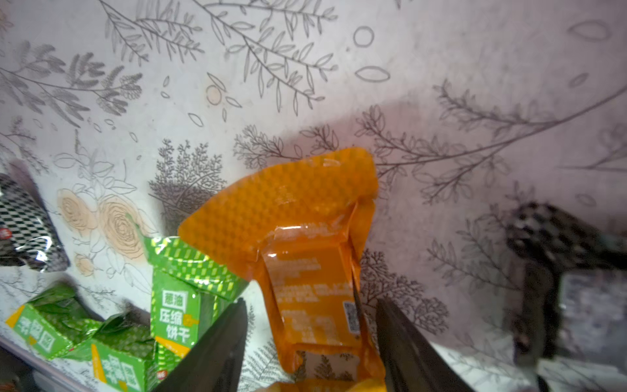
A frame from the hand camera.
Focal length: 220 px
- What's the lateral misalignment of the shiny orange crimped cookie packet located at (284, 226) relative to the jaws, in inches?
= left by 0.4
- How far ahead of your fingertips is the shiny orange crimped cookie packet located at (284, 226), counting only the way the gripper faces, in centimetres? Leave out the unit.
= 0.8
